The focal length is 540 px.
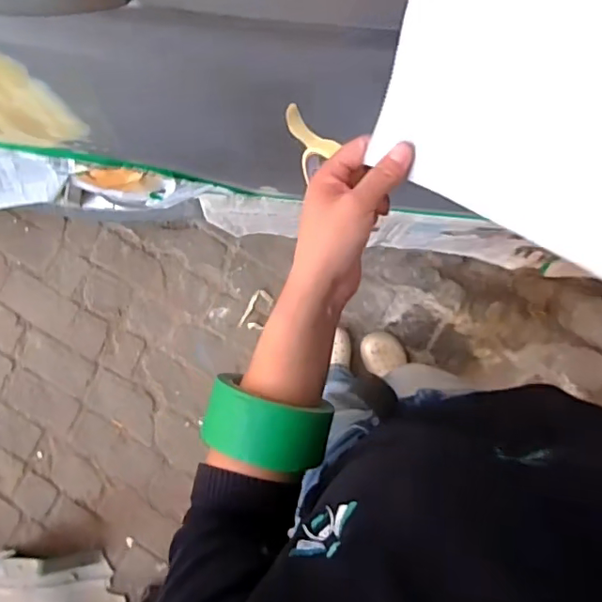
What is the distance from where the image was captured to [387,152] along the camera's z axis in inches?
16.04

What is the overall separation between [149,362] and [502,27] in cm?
134.0

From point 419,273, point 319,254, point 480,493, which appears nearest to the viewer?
point 480,493

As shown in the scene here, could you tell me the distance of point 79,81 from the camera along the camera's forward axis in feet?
1.815

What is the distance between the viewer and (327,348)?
42.4cm

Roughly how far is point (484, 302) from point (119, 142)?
1097 millimetres

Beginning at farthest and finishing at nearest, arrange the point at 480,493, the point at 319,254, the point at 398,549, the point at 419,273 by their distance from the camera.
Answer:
the point at 419,273, the point at 319,254, the point at 480,493, the point at 398,549

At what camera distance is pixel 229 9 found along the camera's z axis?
46.8 cm

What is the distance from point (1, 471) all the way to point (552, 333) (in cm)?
157.2

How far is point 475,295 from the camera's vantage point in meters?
1.485

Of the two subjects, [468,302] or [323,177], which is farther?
[468,302]

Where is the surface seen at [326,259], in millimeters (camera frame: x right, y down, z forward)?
(16, -29, 386)

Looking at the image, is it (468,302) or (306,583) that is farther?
(468,302)

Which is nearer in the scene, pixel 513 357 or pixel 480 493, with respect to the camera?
pixel 480 493

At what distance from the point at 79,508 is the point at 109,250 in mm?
748

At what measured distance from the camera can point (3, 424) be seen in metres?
1.503

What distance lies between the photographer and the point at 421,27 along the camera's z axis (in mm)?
360

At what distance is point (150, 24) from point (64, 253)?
3.853 ft

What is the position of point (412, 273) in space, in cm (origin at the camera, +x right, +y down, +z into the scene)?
(28.4, -7.0, 146.7)

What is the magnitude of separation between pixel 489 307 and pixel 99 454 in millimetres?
1141

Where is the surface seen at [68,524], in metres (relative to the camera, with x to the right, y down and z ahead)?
(-0.672, 0.644, 1.488)

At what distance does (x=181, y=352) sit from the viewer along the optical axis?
4.964ft

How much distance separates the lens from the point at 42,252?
59.30 inches
